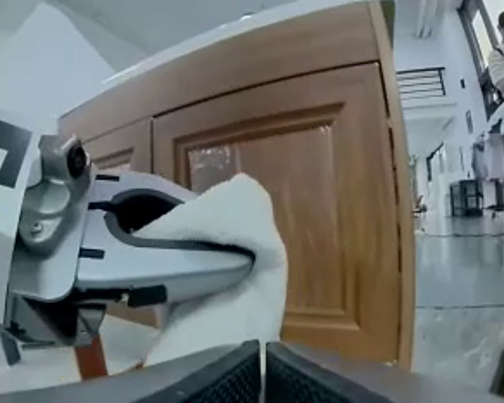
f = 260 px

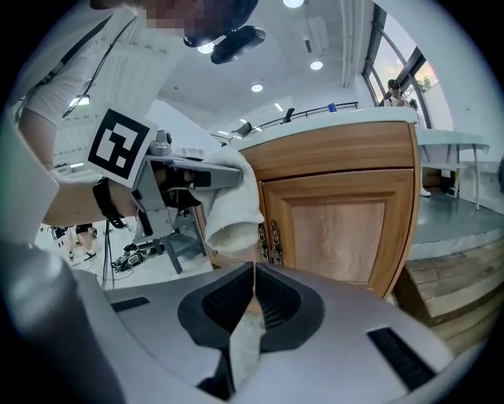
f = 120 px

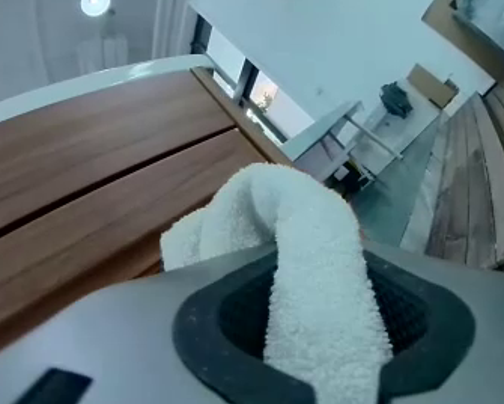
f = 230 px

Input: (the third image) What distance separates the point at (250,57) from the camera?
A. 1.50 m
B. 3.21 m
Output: B
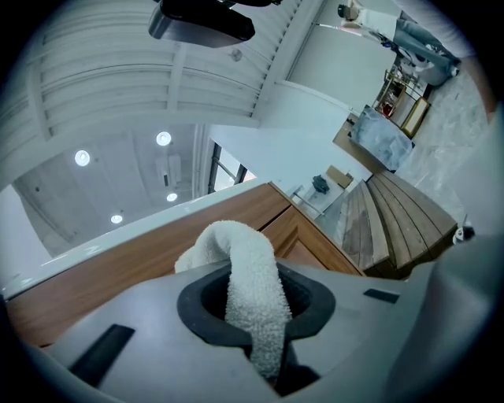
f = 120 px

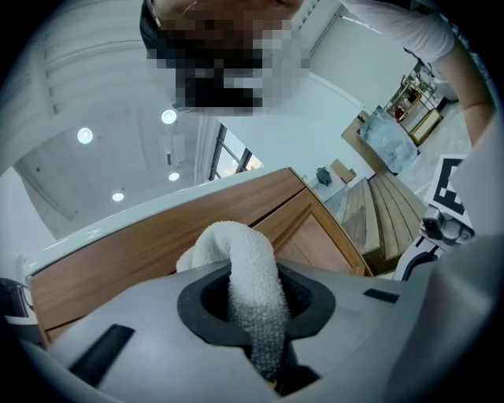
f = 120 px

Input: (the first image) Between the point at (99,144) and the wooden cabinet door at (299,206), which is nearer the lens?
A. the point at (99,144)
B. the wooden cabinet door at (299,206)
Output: B
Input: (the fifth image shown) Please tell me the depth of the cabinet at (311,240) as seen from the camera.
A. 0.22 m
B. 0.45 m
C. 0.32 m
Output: A
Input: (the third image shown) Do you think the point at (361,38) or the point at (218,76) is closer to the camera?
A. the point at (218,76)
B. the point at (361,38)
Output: B
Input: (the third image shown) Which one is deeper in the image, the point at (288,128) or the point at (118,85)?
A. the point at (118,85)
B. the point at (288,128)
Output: B
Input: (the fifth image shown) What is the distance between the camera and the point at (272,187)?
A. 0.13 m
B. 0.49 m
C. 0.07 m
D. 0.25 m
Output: D
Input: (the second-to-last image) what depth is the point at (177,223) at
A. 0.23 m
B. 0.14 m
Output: B
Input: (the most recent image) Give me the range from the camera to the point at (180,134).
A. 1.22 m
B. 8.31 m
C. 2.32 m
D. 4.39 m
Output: D
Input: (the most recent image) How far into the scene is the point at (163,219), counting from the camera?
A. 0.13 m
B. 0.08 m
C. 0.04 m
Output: A
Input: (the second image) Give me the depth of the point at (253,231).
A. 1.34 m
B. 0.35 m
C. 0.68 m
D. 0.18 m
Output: D
